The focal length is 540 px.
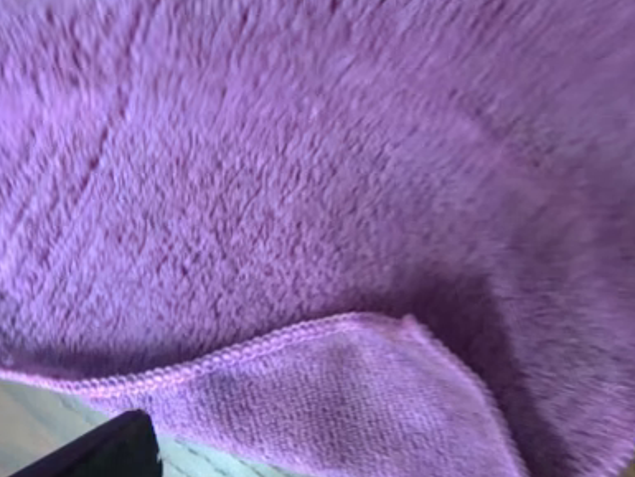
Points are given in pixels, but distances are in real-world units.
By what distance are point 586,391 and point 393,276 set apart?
0.060 metres

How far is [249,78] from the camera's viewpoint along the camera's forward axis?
0.488ft

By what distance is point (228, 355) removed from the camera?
0.526 feet

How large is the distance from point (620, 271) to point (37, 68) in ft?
0.568

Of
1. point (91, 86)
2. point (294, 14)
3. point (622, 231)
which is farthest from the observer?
point (91, 86)

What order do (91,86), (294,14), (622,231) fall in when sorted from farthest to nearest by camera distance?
(91,86)
(294,14)
(622,231)

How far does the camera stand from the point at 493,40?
128mm

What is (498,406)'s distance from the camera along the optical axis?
0.139 meters

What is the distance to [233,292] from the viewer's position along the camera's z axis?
16.1cm

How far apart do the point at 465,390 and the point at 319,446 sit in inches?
1.82

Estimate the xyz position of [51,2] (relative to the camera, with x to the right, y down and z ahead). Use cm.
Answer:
(-7.5, -6.7, 16.6)

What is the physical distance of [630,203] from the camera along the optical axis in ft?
0.399

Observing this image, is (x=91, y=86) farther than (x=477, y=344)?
Yes

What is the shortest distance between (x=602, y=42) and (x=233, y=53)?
94mm

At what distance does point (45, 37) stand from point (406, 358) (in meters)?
0.139

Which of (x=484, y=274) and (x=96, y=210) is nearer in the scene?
(x=484, y=274)

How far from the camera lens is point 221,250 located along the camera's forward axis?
0.160 m

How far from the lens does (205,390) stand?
163mm

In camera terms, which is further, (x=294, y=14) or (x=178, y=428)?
(x=178, y=428)

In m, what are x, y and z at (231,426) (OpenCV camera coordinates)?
(-0.025, 0.055, 0.160)

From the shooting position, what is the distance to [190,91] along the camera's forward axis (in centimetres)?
15.5

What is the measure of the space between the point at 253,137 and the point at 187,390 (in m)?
0.077

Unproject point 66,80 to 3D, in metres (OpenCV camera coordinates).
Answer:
(-0.072, -0.046, 0.167)
